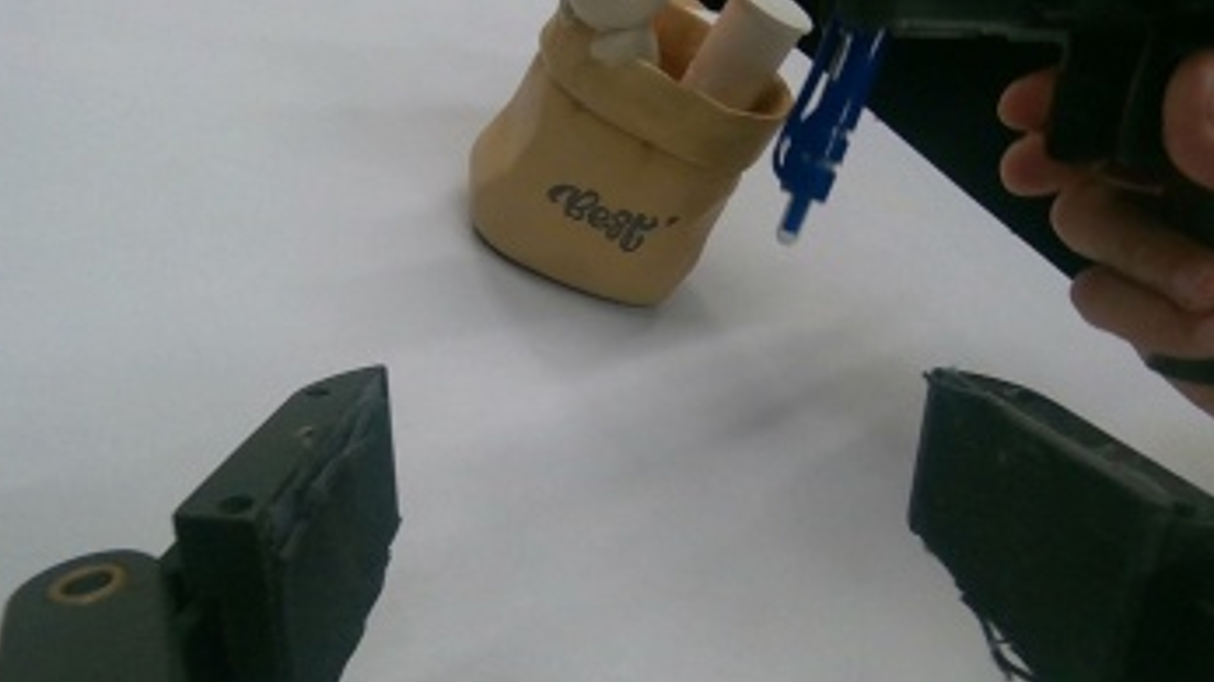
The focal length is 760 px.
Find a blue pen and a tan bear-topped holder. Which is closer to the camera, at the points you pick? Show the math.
Blue pen: at (809, 148), depth ~ 18.4 cm
Tan bear-topped holder: at (610, 155), depth ~ 21.8 cm
Comparison: 18.4 < 21.8
Answer: blue pen
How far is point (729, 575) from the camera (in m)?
0.203
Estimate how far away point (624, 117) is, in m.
0.211
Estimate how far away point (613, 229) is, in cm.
23.3
